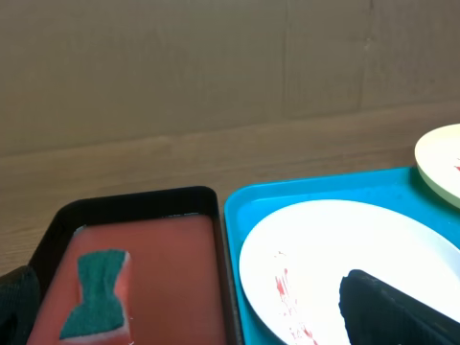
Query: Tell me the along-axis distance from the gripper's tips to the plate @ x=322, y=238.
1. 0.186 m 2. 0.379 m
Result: 1
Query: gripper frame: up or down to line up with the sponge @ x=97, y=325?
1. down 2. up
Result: 1
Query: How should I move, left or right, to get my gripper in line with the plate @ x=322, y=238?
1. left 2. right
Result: 2
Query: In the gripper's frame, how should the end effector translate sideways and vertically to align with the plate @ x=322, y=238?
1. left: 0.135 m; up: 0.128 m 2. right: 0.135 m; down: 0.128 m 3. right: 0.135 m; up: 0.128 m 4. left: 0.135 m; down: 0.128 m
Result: 2
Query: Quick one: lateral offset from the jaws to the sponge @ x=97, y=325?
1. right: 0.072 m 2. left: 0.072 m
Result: 2
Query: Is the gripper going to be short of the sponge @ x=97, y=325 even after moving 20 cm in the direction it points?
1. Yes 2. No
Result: 2
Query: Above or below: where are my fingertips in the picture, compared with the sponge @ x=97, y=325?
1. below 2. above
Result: 2
